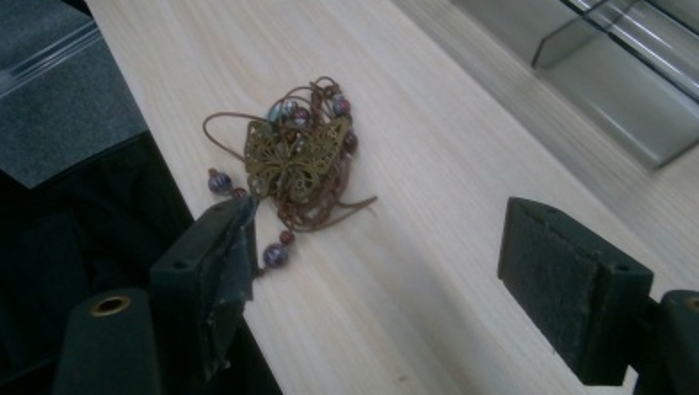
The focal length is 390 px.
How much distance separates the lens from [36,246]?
263 millimetres

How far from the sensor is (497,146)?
161 mm

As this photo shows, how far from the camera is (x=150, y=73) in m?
0.200

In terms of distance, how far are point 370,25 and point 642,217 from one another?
0.474 feet

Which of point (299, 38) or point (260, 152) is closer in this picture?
point (260, 152)

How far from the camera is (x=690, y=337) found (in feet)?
0.183

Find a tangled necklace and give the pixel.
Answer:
[290, 162]

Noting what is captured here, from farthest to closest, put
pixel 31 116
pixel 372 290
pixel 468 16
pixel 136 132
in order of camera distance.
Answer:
pixel 31 116
pixel 136 132
pixel 468 16
pixel 372 290

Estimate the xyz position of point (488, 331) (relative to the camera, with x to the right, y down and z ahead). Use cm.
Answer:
(4.9, 4.7, 13.7)

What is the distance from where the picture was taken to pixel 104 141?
37.37 inches

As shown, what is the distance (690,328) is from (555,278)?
0.024 metres

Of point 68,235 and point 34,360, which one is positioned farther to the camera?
point 68,235

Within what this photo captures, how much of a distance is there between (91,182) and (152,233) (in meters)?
0.077

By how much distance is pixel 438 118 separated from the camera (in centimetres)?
16.9

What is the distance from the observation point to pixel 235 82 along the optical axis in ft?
0.626

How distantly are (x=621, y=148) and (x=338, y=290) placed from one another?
12.5 centimetres

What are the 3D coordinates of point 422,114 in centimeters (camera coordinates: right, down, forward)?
(3.2, -3.7, 17.1)

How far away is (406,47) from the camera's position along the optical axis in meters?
0.185
